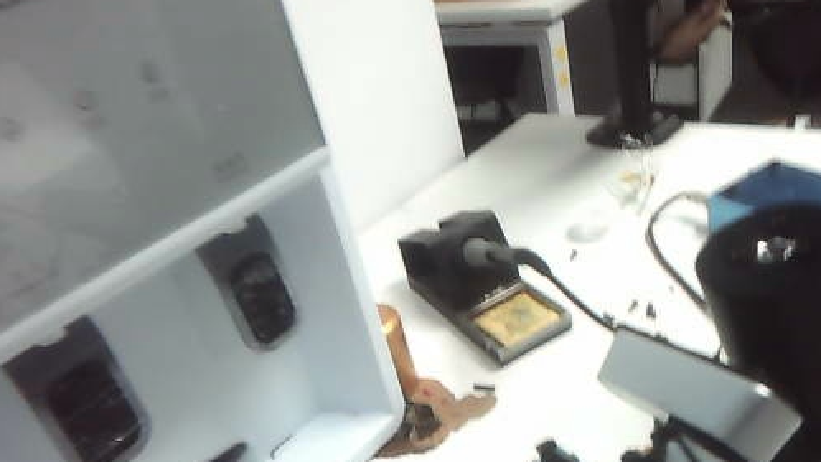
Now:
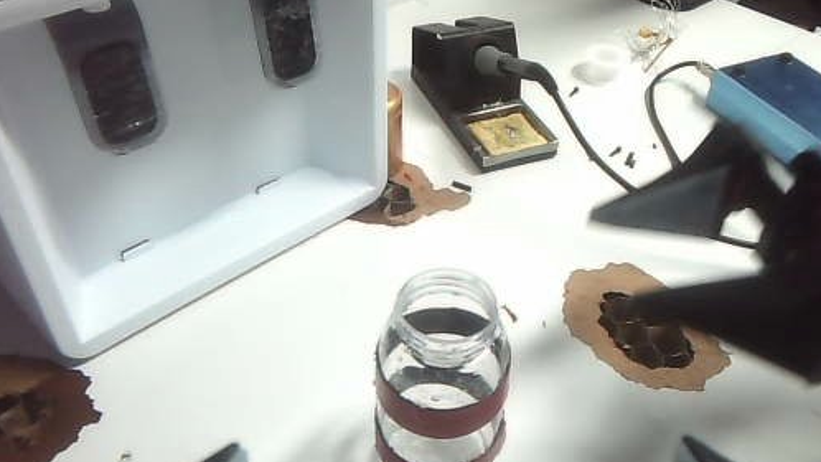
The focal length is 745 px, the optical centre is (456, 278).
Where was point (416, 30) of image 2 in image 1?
[401, 242]
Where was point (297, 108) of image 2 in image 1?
[291, 361]
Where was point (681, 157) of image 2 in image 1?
[701, 294]
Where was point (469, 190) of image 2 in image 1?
[492, 390]
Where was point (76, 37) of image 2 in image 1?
[37, 373]
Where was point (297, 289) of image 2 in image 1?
out of view
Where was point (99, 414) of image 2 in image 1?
out of view
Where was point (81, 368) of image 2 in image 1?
out of view
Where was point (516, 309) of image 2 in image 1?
out of view
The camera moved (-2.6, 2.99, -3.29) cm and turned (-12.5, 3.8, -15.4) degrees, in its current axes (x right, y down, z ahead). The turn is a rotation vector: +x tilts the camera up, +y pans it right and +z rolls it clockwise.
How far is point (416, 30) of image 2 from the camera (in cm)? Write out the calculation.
Match in image 1: (401, 242)
Lens distortion: small
Corrected for the turn = (401, 242) rotated by (12.5, -3.8, 15.4) degrees = (383, 55)
Shift in x = 383 - 416 = -33 px
Pixels from centre = 383 - 456 = -73 px
Depth = (focal length * move right - pixels from centre * move ahead) / shift = (745 * (-2.6) - (-73) * (-3.29)) / (-33) = (-1937 - 240.17) / (-33) = -2177.17 / (-33) = 66.0 cm
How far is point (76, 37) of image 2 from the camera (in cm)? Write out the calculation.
Match in image 1: (37, 373)
Lens distortion: small
Corrected for the turn = (37, 373) rotated by (12.5, -3.8, 15.4) degrees = (-25, 84)
Shift in x = -25 - 76 = -101 px
Pixels from centre = -25 - 456 = -481 px
Depth = (focal length * move right - pixels from centre * move ahead) / shift = (745 * (-2.6) - (-481) * (-3.29)) / (-101) = (-1937 - 1582.49) / (-101) = -3519.49 / (-101) = 34.8 cm
